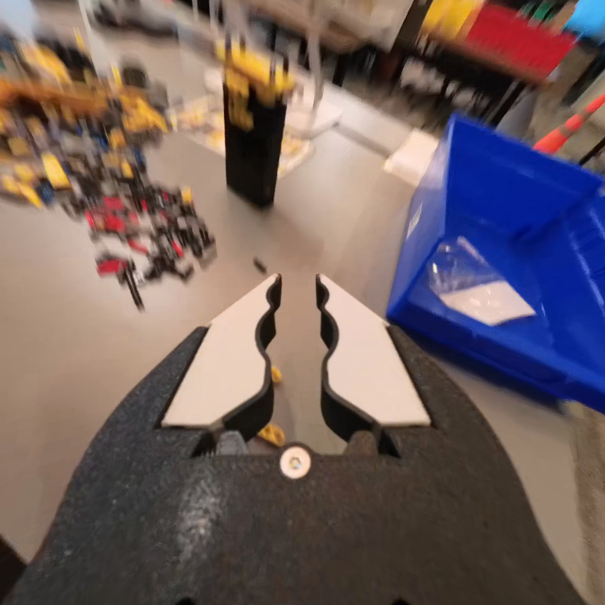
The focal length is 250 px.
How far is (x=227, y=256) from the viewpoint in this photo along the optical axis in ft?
0.823

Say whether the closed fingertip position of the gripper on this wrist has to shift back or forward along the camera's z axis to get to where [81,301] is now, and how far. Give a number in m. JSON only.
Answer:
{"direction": "forward", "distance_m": 0.042}

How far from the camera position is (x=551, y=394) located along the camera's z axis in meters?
0.241

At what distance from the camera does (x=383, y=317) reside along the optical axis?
0.823ft

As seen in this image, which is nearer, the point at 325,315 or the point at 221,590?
the point at 221,590

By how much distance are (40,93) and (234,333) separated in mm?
414

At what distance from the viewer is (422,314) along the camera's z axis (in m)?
0.203

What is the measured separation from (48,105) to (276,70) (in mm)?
297

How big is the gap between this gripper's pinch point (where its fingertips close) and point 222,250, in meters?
0.133

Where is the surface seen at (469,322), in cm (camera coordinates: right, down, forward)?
(13.1, 1.6, 19.9)

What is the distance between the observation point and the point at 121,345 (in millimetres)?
184

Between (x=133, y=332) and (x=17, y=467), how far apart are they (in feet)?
0.295

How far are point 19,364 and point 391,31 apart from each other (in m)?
0.470

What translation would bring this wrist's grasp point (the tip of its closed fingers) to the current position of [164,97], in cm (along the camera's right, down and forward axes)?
(-20.1, -28.4, 21.7)

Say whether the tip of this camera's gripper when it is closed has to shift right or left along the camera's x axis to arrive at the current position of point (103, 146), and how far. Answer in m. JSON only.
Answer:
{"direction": "left", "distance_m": 0.229}

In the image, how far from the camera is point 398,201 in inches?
14.87

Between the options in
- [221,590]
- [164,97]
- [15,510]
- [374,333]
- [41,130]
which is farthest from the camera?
[164,97]

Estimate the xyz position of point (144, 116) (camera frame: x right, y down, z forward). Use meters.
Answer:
(-0.204, -0.241, 0.329)

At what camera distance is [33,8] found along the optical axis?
0.457m

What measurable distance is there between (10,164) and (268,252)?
26.8 cm

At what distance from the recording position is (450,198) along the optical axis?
0.391 m

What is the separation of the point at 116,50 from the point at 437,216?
614 mm

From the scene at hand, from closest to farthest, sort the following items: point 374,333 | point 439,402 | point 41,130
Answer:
point 439,402, point 374,333, point 41,130

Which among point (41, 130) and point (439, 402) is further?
point (41, 130)

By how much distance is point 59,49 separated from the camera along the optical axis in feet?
1.174

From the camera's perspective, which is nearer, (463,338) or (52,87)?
(463,338)

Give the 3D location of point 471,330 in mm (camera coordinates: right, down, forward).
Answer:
(131, 22, 196)
